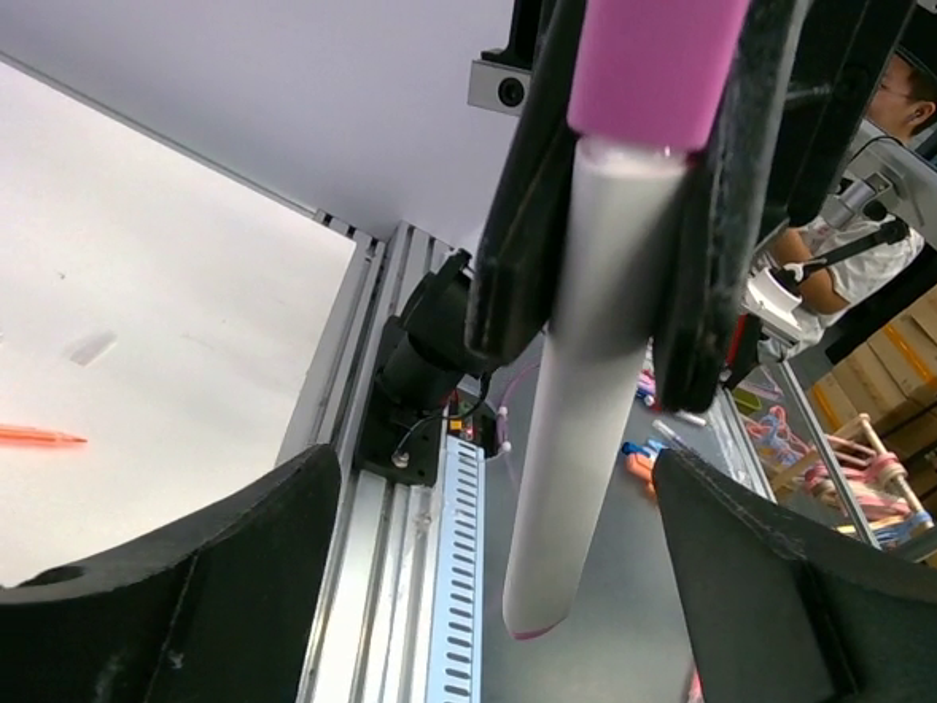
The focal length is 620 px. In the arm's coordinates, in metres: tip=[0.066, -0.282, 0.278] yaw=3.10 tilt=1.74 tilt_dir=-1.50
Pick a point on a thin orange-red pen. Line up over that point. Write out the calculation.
Thin orange-red pen: at (11, 436)
Where the gripper would land: (503, 468)
Gap right in the picture ≈ -0.172 m
Gap up in the picture ≈ 0.152 m
Picture right, in the arm's axes = (cos(yaw), sin(yaw)) = (cos(3.10), sin(3.10)) = (-0.999, 0.042)
Picture up, in the arm's axes = (-sin(yaw), cos(yaw)) = (-0.042, -0.999)
Move = gap right * picture right + gap up * picture up = -0.172 * (-0.999, 0.042) + 0.152 * (-0.042, -0.999) = (0.165, -0.159) m
Goal = tip + move = (0.066, -0.282) + (0.165, -0.159) = (0.231, -0.441) m
Length of the move = sqrt(0.165^2 + (-0.159)^2) = 0.229 m
Lined up before the move (within 0.02 m)? 0.229 >= 0.02, so no
